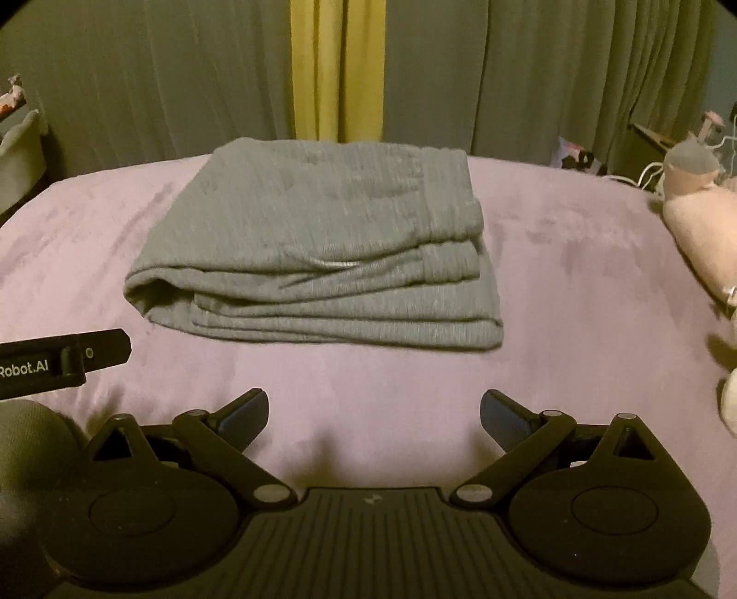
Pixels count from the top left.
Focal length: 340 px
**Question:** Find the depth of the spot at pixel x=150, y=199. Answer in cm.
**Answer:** Approximately 40.8 centimeters.

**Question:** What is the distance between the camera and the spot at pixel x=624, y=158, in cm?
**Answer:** Close to 97.0 centimeters.

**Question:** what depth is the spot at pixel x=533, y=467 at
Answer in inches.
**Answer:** The depth is 2.5 inches.

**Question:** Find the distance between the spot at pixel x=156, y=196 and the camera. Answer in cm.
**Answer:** The depth is 41.2 centimeters.

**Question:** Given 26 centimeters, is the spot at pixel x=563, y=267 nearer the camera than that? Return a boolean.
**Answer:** false

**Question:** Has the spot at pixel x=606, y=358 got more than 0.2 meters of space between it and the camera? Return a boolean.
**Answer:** true

